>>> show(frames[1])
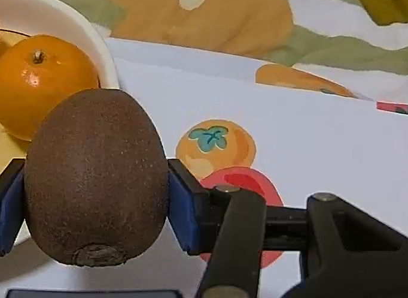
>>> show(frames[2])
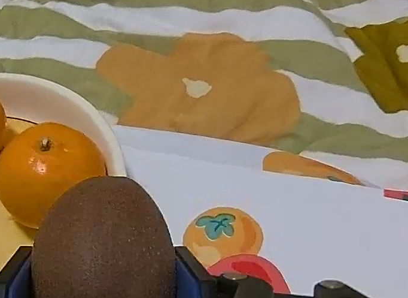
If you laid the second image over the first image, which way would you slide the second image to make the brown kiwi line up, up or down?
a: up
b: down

a: up

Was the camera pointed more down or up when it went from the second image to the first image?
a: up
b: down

b: down

